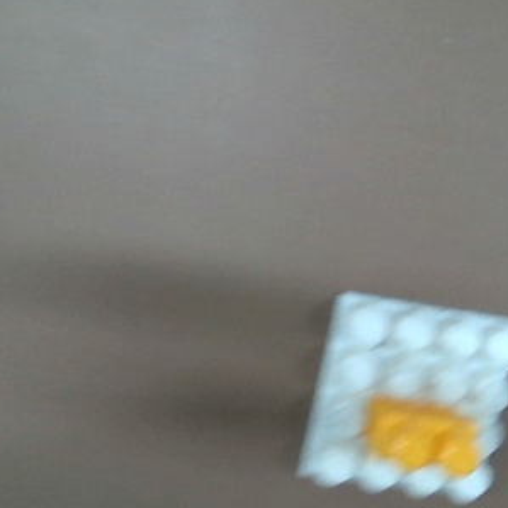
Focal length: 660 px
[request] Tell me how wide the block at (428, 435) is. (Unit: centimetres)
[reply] Maybe 4.8 centimetres.
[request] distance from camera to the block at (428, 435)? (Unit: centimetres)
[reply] Approximately 42.0 centimetres.
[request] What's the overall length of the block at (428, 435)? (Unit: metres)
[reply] Best guess, 0.073 metres.
